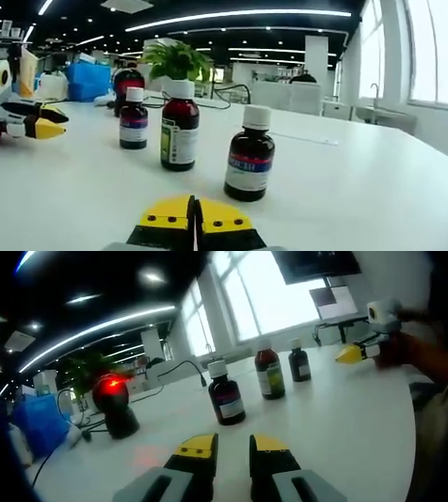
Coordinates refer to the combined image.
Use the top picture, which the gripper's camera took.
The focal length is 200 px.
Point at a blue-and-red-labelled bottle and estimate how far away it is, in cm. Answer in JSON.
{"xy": [249, 154], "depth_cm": 18.6}
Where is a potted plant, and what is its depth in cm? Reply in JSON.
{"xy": [174, 60], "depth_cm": 95.2}
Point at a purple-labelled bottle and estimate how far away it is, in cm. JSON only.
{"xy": [134, 120], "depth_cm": 30.2}
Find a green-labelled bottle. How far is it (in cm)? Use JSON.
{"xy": [179, 126], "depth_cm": 23.7}
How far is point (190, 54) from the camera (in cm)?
94.5
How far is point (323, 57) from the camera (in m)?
4.49
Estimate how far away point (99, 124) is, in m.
0.43
